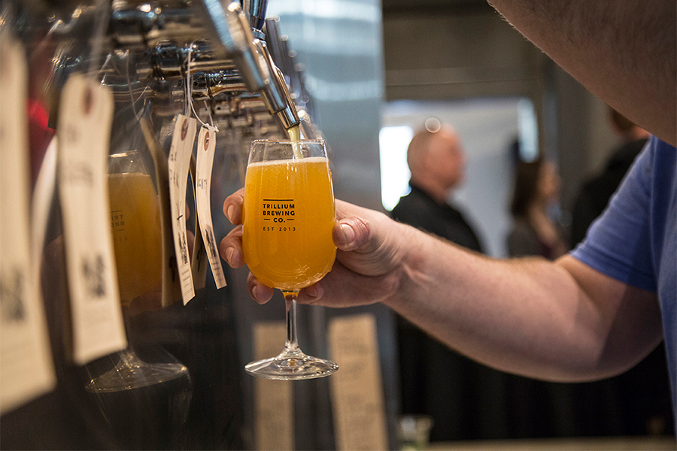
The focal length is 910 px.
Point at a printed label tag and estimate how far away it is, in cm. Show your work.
Pixel: (89, 219)
Edges: (80, 75), (95, 357)
Apparent size = √((95 − 80)² + (357 − 75)²) = 282 px
True size ≈ 12.9 cm
Distance from the camera = focal length × true size ÷ apparent size = 910 × 12.9 ÷ 282 = 41.6 cm
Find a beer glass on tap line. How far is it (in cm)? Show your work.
Pixel: (289, 237)
Edges: (287, 142), (292, 379)
Apparent size = √((292 − 287)² + (379 − 142)²) = 237 px
True size ≈ 15.9 cm
Distance from the camera = focal length × true size ÷ apparent size = 910 × 15.9 ÷ 237 = 61.1 cm
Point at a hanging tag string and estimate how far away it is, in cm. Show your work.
Pixel: (190, 95)
Edges: (188, 47), (210, 129)
Apparent size = √((210 − 188)² + (129 − 47)²) = 85 px
True size ≈ 5.3 cm
Distance from the camera = focal length × true size ÷ apparent size = 910 × 5.3 ÷ 85 = 56.7 cm
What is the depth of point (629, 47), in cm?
54.8
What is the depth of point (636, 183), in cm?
84.0
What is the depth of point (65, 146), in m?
0.41
